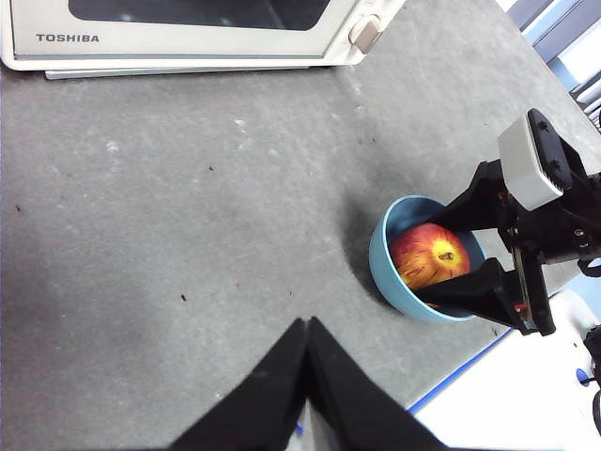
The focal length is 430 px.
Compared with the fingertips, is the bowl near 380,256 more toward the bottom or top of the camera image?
Top.
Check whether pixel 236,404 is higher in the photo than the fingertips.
No.
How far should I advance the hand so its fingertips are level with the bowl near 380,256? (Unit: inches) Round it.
Roughly 9 in.
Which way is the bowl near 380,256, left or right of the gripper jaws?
Right!
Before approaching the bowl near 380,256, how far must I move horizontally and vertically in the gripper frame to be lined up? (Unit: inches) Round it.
Right by 2 in / down by 3 in.
